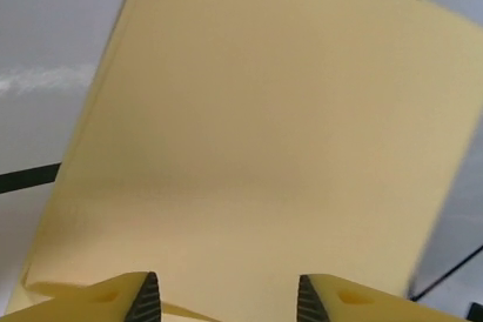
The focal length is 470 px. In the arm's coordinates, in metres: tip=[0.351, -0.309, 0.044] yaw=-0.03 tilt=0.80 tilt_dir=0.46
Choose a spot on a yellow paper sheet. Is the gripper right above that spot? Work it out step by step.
Yellow paper sheet: pixel (233, 186)
Going straight down, the gripper lands at: (141, 248)
Offset right in the image ≈ 0.029 m
Offset up in the image ≈ 0.012 m
Image right, in the arm's axes = (cos(yaw), sin(yaw)) = (cos(-0.03), sin(-0.03)) = (1.000, -0.030)
Image up, in the arm's axes = (-sin(yaw), cos(yaw)) = (0.030, 1.000)
Move = offset right × image right + offset up × image up = 0.029 × (1.000, -0.030) + 0.012 × (0.030, 1.000) = (0.029, 0.011) m
Target = tip + move = (0.351, -0.309) + (0.029, 0.011) = (0.380, -0.298) m
Distance to move = √(0.029² + 0.011²) = 0.031 m
Lined up (within 0.02 m)? 0.031 ≥ 0.02, so no
